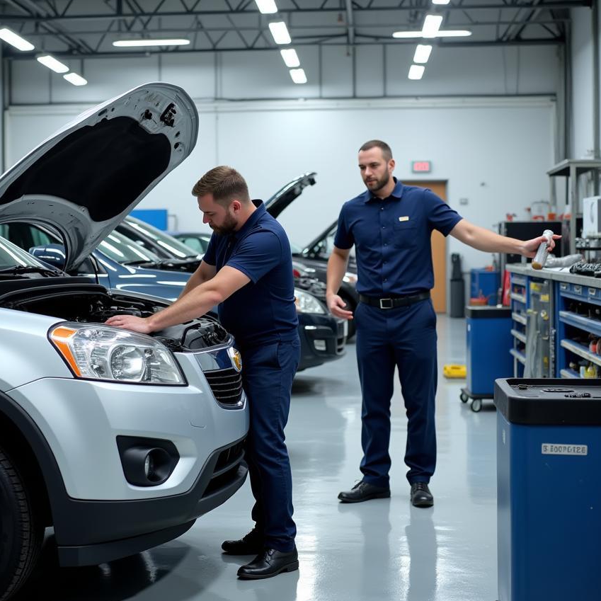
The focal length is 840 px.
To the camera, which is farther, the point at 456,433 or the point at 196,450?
the point at 456,433

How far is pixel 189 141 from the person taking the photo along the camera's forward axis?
3.31 metres

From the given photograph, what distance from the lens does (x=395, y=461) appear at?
479 cm

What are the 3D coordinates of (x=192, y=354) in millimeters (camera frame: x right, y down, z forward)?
(-339, 169, 2633)

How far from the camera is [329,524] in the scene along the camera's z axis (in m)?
3.58

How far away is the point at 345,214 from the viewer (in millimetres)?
4156

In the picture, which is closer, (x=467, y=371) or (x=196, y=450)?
(x=196, y=450)

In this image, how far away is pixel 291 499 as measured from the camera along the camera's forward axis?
3044 millimetres

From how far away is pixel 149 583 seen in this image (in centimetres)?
287

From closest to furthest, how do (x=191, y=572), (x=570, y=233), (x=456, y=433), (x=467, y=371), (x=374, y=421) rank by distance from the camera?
1. (x=191, y=572)
2. (x=374, y=421)
3. (x=456, y=433)
4. (x=467, y=371)
5. (x=570, y=233)

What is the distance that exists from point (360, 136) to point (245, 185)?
14.5 meters

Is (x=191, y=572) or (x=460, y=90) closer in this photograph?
(x=191, y=572)

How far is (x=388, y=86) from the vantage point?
17156 mm

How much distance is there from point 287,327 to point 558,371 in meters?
2.93

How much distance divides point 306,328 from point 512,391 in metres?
4.34

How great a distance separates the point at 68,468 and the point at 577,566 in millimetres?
1366

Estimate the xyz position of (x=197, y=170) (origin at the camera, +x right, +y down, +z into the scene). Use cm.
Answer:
(-218, -273, 1761)

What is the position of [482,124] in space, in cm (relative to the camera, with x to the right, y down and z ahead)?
(367, -354, 1697)

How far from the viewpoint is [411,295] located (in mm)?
3890

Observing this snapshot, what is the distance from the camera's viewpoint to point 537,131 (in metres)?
16.8

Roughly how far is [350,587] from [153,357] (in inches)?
41.8

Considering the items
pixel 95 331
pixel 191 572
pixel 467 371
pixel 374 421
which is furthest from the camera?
pixel 467 371

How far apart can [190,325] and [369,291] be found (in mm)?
1273
